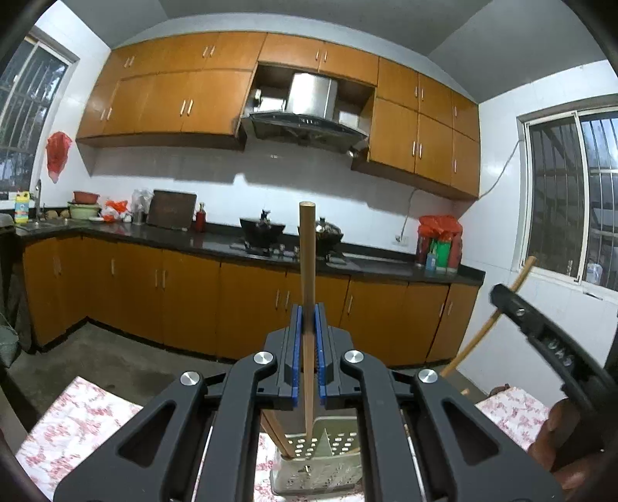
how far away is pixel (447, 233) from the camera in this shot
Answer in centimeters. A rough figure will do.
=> 183 centimeters
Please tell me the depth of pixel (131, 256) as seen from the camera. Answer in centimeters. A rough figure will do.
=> 121 centimeters
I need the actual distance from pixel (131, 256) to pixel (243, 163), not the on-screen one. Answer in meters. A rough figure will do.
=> 1.11 meters
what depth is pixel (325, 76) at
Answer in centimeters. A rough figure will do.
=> 145 centimeters
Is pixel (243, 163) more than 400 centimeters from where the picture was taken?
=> No
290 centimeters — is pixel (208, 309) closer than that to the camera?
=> Yes
